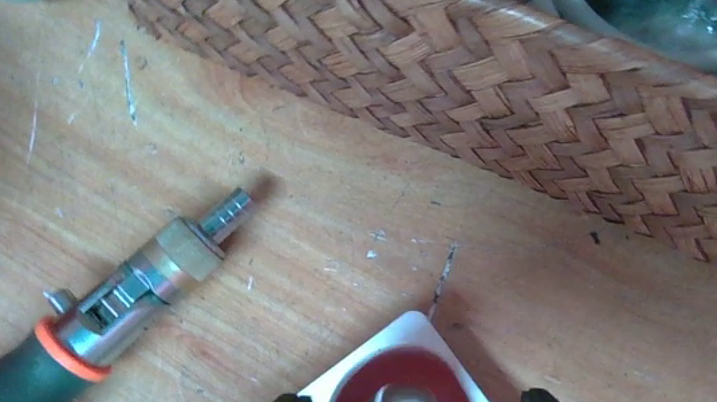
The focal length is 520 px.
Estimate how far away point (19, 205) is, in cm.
18.5
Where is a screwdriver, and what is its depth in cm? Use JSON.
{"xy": [66, 355], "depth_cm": 15.1}
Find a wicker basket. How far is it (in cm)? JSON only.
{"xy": [716, 170], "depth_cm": 12.7}
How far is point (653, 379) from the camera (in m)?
0.18
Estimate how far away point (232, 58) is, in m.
0.18
